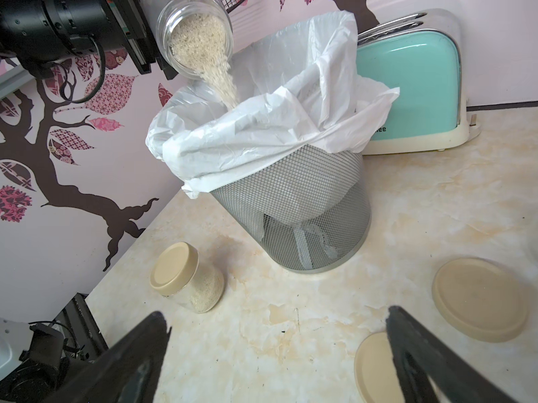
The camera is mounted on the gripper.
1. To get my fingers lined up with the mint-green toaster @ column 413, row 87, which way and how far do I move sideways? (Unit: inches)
right by 8.7 in
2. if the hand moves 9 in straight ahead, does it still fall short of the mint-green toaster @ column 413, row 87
yes
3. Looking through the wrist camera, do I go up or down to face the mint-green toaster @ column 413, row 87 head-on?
up
